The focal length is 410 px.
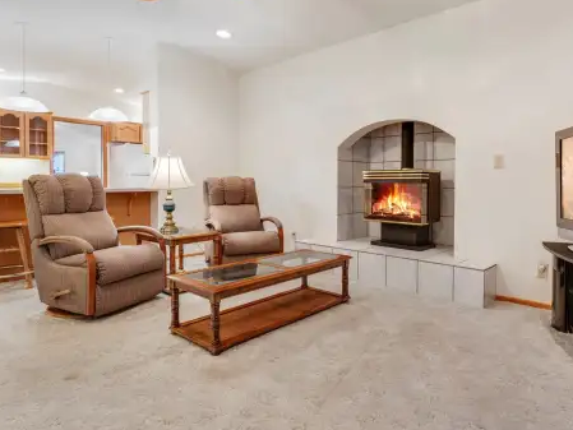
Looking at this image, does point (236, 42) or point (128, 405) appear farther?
point (236, 42)

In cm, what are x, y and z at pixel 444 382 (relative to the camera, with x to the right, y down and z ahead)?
(76, 79, 193)

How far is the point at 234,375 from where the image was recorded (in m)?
2.02

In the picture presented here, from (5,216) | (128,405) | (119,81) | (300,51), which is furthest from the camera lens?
(119,81)

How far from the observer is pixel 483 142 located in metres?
3.34

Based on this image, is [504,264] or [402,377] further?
[504,264]

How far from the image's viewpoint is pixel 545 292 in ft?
9.98

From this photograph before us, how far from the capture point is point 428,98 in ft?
12.1

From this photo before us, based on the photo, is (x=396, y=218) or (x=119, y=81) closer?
(x=396, y=218)

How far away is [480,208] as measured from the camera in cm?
340

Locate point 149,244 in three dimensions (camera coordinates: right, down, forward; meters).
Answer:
(-1.06, 0.23, 3.25)

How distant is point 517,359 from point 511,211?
1.43 m

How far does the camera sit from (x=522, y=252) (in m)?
3.15

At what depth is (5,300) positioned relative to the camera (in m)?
3.32

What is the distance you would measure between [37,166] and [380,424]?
723 cm

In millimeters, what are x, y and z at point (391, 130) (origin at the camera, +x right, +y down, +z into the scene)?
(1188, -954, 4517)

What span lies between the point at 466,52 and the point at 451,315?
220 centimetres

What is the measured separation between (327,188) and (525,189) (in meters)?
2.07

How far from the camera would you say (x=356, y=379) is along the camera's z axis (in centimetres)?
197

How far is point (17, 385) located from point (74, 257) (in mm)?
1156

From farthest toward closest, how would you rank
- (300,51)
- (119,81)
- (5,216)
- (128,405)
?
(119,81) > (300,51) > (5,216) > (128,405)

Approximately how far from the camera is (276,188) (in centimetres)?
523

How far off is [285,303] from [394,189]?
1.77 m
